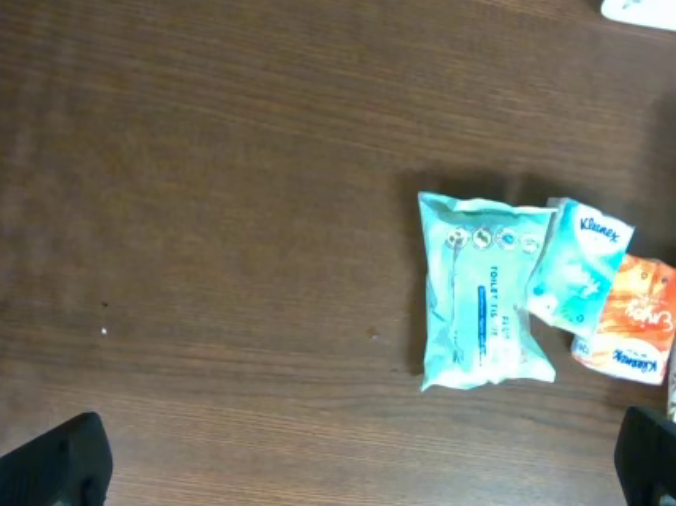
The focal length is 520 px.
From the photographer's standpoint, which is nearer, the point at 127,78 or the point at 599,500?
the point at 127,78

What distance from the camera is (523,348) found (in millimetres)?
306

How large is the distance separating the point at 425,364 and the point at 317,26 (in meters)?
0.223

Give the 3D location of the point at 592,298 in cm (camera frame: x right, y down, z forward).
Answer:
(15.7, 2.8, 30.7)

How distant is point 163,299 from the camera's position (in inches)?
12.73

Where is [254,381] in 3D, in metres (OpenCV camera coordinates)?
(-0.053, 0.082, 0.327)

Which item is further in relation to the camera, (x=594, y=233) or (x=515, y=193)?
(x=515, y=193)

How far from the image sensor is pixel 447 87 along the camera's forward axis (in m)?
0.329

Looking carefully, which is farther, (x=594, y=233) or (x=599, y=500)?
(x=599, y=500)

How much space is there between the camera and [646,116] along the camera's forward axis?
0.336 m

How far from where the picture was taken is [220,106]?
1.058ft

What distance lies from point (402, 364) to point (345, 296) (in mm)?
58

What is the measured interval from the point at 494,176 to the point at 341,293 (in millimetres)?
126

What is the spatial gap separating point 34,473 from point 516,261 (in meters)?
0.274

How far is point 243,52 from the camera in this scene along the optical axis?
0.322m

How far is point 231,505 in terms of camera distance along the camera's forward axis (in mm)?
328

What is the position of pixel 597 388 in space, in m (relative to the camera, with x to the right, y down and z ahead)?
(0.178, 0.093, 0.339)

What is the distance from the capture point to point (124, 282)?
1.056 feet

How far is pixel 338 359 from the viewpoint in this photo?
1.081ft

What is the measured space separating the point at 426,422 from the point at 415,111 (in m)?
0.203

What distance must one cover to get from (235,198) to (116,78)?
0.101m
